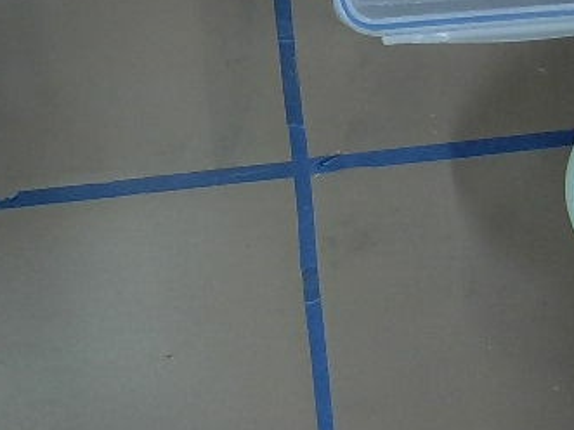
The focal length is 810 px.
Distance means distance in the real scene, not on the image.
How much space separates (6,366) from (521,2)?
0.365m

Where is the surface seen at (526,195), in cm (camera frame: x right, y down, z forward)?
(14.4, -1.3, 50.5)

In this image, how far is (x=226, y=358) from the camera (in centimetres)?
50.7

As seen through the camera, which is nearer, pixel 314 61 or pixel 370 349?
pixel 314 61

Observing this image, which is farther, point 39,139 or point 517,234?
point 517,234

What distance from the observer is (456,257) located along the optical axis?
1.667 ft

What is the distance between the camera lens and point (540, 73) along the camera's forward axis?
49.4cm

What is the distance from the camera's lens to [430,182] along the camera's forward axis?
0.499 metres

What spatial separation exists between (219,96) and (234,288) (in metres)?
0.119

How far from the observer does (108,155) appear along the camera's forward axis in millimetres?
479

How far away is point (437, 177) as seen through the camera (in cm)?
49.8

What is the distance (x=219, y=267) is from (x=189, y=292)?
2.4cm

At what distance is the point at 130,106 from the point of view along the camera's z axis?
47.5 centimetres

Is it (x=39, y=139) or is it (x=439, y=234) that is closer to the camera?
(x=39, y=139)

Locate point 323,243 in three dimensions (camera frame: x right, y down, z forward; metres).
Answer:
(0.022, 0.017, 0.499)

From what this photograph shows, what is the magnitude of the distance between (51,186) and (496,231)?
0.273m

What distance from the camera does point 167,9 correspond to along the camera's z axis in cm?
46.7

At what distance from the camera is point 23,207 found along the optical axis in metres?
0.479

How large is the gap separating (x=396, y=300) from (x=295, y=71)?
15.4 centimetres

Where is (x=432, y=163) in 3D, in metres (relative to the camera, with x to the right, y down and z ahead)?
(0.087, -0.031, 0.496)
